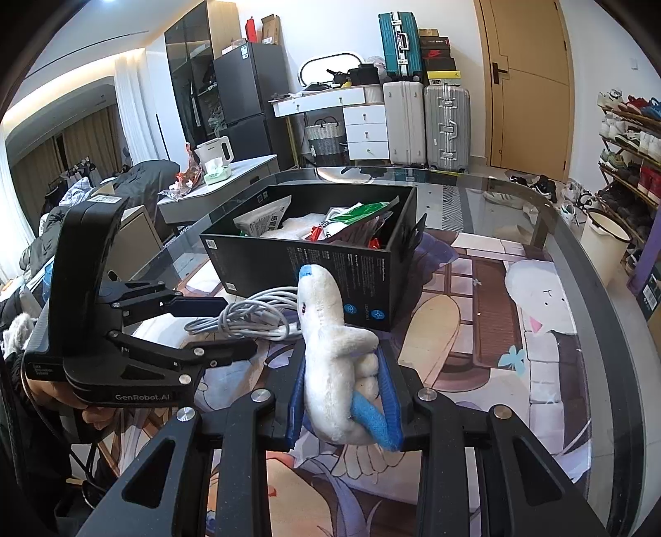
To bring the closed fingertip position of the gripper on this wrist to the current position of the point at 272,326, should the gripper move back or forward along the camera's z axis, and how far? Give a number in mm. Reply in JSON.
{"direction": "forward", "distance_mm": 55}

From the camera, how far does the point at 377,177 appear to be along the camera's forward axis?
19.70 inches

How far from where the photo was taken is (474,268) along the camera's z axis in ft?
0.777

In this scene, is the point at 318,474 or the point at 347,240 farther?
the point at 347,240

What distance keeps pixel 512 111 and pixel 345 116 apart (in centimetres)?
153.9

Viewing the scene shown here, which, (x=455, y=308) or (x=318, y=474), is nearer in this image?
(x=318, y=474)

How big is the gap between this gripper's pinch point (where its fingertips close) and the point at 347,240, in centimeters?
8.6

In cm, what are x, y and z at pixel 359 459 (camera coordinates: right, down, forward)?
(1.0, 10.1, 12.4)

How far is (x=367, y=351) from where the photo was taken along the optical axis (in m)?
0.103

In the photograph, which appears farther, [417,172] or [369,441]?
[417,172]

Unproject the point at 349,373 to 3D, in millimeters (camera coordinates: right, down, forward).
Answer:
(2, 33, 92)

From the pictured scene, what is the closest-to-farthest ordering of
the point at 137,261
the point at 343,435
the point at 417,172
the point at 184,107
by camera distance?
the point at 343,435, the point at 417,172, the point at 137,261, the point at 184,107

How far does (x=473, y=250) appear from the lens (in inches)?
10.26

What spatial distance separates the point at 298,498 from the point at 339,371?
9.5 cm

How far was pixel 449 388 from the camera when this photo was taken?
150mm

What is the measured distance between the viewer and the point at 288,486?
0.112 metres

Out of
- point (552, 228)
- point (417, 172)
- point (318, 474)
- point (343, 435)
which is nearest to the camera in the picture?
point (343, 435)

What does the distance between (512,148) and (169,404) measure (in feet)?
8.830

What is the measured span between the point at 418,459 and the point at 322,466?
0.186ft

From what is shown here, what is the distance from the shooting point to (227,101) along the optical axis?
182.7 centimetres

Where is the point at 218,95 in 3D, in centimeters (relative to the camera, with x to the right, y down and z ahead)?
(-132.3, -203.1, 188.2)

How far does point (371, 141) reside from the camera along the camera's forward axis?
181.5 centimetres

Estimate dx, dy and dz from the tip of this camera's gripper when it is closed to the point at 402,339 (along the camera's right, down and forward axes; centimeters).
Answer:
(4.4, 0.4, 5.7)

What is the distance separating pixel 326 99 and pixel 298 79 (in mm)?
654

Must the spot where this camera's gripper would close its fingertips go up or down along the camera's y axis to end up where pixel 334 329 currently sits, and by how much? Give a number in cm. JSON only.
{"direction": "up", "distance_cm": 1.9}

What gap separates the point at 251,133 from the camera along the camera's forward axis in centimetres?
200.6

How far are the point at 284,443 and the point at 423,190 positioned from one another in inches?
18.13
